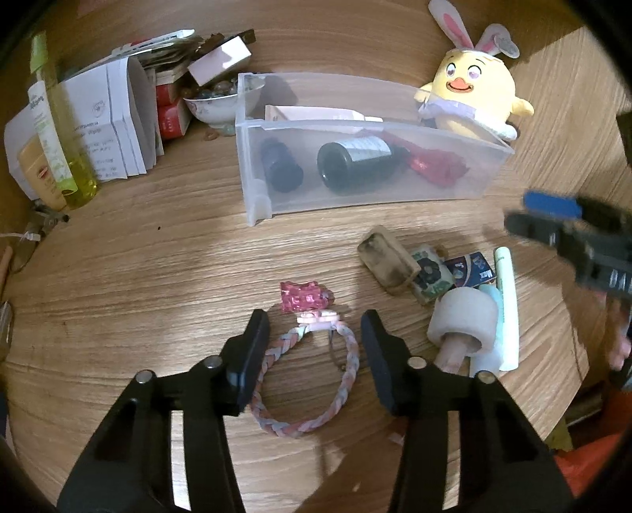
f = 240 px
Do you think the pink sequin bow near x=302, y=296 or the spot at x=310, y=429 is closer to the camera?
spot at x=310, y=429
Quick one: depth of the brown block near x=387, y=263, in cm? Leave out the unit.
14.1
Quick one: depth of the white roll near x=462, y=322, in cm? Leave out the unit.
10.1
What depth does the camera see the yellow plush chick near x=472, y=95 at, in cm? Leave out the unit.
24.0
